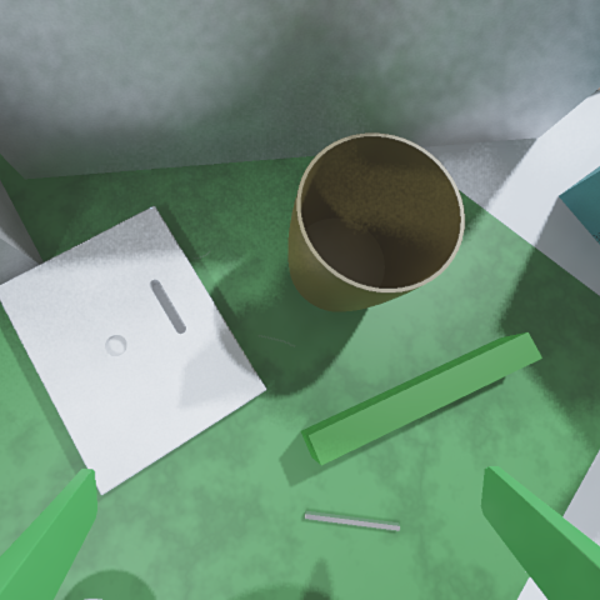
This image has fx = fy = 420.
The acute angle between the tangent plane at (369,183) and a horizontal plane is 85°.
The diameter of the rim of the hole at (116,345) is 8 millimeters.
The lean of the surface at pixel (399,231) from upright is 7°.
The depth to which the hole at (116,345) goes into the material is 3 millimeters.
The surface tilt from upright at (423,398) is 90°.
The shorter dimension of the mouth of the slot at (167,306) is 4 millimeters.
